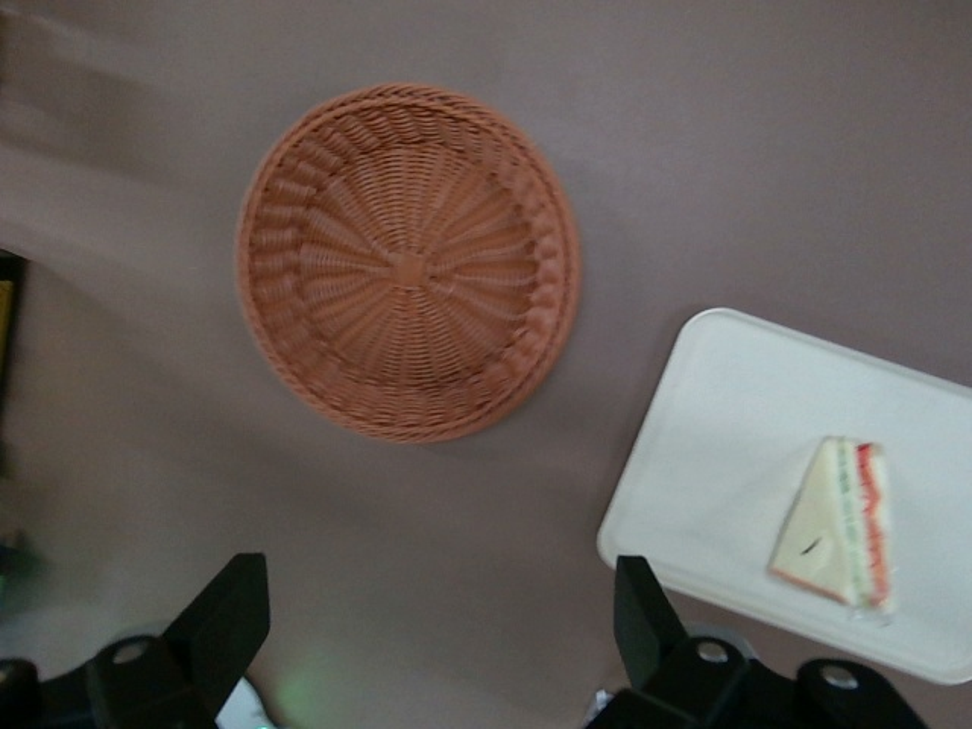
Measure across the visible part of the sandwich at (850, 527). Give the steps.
Actual size: about 14.6 cm
Opposite edges: (824, 595), (880, 452)
Size in pixels = sqrt((880 - 824)^2 + (595 - 452)^2) = 154 px
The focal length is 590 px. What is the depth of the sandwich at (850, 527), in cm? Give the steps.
Distance from the camera = focal length * actual size / size in pixels = 590 * 14.6 / 154 = 55.9 cm
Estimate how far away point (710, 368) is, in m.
0.524
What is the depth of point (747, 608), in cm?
56.6
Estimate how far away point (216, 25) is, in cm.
51.9
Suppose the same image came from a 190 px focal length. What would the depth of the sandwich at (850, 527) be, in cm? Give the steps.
Distance from the camera = focal length * actual size / size in pixels = 190 * 14.6 / 154 = 18.0 cm
